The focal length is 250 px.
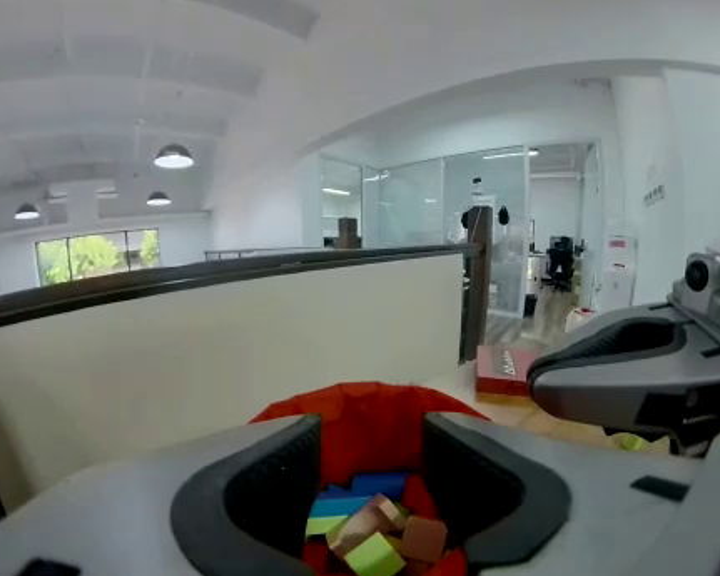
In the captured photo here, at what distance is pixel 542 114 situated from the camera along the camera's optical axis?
7.820ft

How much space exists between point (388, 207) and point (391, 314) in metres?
3.95

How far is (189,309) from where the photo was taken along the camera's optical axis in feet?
1.18

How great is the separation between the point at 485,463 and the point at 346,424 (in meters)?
0.17

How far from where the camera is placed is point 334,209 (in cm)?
395.3

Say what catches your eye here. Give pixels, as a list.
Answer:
- toy blocks (375, 555)

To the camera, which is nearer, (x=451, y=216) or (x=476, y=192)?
(x=476, y=192)

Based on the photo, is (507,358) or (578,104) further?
(578,104)

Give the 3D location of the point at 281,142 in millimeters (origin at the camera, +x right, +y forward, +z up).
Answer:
(-1035, 2962, 1886)

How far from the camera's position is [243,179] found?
407.3 cm

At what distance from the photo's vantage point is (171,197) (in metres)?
4.33

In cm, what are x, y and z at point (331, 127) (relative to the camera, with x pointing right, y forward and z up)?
(-30.5, 232.6, 164.0)

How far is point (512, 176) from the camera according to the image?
291.4cm

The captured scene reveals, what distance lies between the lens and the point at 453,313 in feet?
3.62

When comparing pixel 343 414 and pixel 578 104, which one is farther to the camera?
pixel 578 104

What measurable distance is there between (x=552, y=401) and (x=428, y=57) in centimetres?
233.6

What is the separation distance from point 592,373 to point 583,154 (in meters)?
4.39

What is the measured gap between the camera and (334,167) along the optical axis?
3815mm
